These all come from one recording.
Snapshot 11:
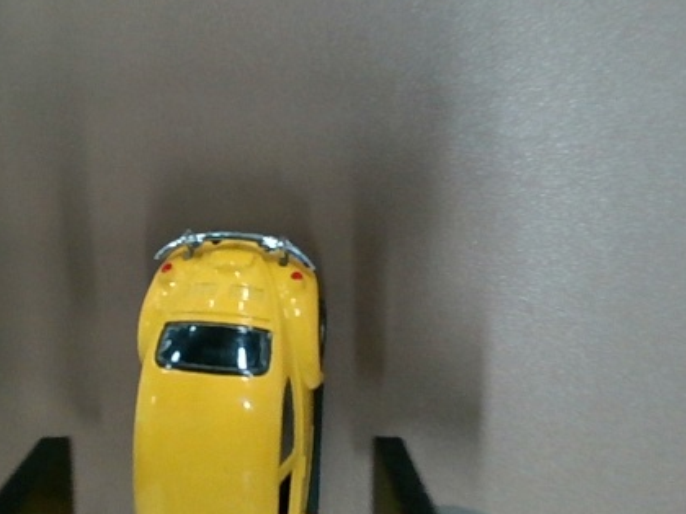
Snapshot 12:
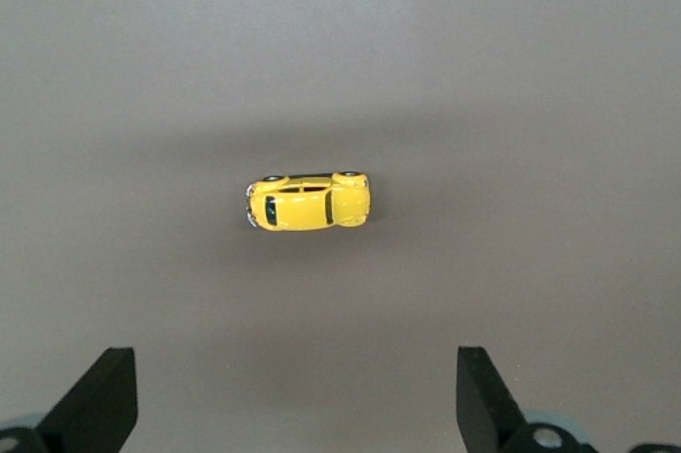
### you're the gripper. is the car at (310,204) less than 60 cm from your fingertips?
yep

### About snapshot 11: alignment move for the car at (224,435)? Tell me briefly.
That's 0.2 cm right and 1.7 cm up.

